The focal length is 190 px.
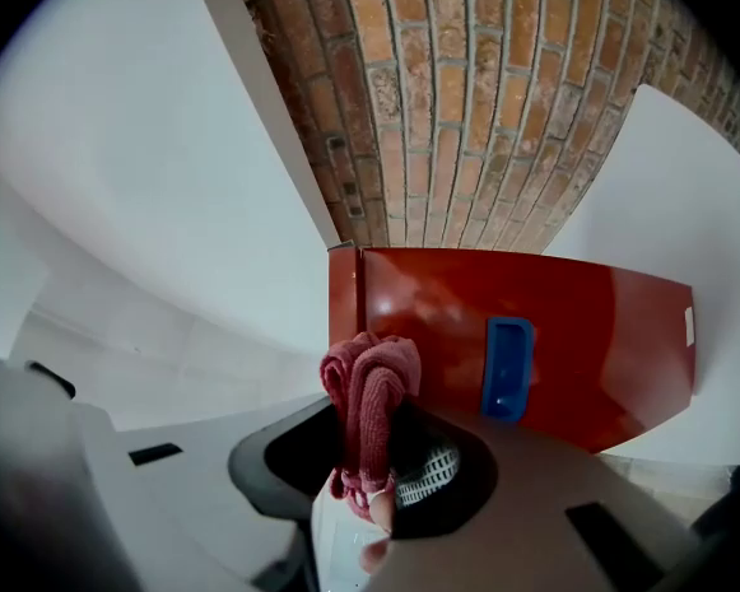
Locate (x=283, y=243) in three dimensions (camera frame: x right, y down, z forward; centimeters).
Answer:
(-22.1, -13.3, 45.5)

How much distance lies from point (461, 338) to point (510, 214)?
1.707 ft

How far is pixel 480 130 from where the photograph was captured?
0.275 meters

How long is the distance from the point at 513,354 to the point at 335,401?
0.401ft

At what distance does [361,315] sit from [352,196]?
450mm

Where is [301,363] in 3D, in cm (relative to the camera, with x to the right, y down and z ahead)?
(-103.3, 101.8, 271.0)

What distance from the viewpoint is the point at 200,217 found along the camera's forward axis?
0.358 meters

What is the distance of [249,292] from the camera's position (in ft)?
2.491

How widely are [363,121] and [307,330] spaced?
115.5 cm

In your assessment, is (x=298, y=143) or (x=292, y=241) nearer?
(x=298, y=143)

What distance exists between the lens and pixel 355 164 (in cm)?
39.6

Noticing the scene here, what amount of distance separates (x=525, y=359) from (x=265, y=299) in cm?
92.6

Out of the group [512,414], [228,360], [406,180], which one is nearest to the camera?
[512,414]

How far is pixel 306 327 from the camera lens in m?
1.156

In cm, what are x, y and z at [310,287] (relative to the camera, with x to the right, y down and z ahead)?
(-21.4, -3.2, 66.7)

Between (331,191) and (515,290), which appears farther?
(331,191)

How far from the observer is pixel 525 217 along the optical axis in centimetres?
43.2

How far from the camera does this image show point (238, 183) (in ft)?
0.947

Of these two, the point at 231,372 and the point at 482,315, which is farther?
the point at 231,372

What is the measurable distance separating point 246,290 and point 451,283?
855 mm

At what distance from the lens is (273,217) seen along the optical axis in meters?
0.371

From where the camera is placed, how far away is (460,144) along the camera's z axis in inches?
12.34

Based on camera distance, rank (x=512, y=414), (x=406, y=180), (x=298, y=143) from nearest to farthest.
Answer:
(x=512, y=414), (x=298, y=143), (x=406, y=180)
